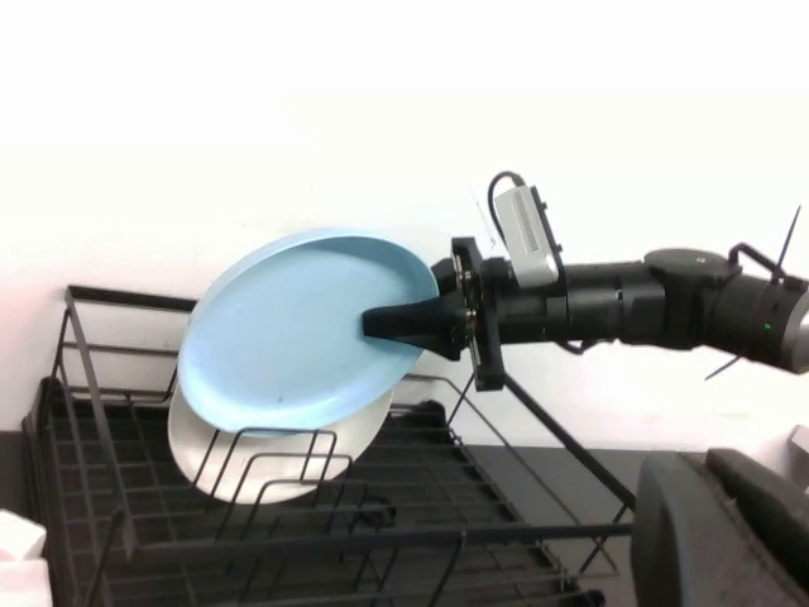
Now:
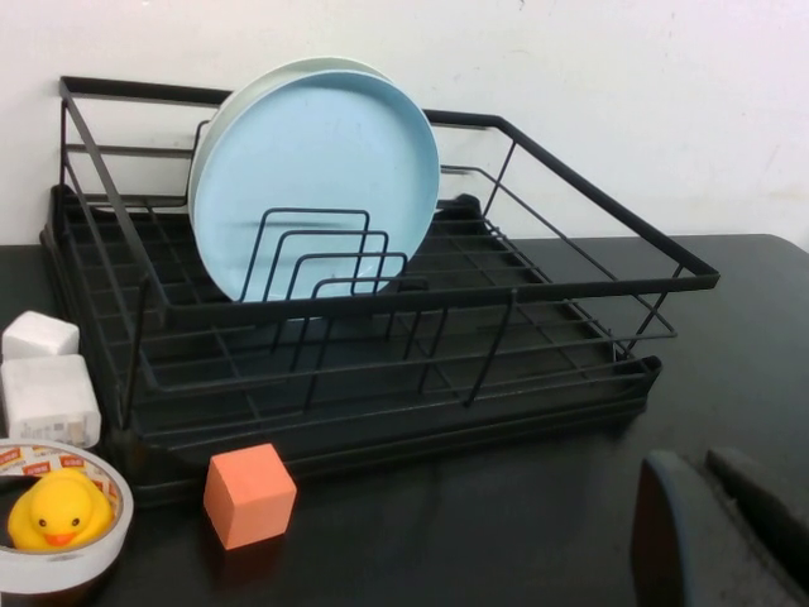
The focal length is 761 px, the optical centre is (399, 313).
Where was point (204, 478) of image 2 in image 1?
out of view
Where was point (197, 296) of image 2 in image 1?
[164, 504]
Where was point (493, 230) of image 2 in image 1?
[456, 439]
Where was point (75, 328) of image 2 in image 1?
[43, 531]
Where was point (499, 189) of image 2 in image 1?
[465, 401]
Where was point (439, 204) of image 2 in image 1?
[403, 408]
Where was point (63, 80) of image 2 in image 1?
[70, 288]
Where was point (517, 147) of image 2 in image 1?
hidden
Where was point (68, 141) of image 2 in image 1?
[66, 340]
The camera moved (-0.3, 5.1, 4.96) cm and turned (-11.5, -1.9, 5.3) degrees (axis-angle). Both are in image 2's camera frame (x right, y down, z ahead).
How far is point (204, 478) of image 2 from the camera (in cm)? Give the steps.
Same point in image 1: out of view, so can't triangulate
Depth by eye ≈ 43.8 cm
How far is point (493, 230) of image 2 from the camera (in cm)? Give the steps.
Same point in image 1: (456, 439)
Lens distortion: small
Without the rotation = (456, 439) rotated by (11.5, 1.9, -5.3) degrees = (485, 279)
Parallax in y = 279 − 230 = 49 px
Pixels from centre = 279 − 313 = -34 px
Depth = (focal length × move down − pixels from centre × move ahead) / parallax = (761 × 5.1 − (-34) × 4.96) / 49 = (3881.1 − (-168.64)) / 49 = 4049.74 / 49 = 82.6 cm
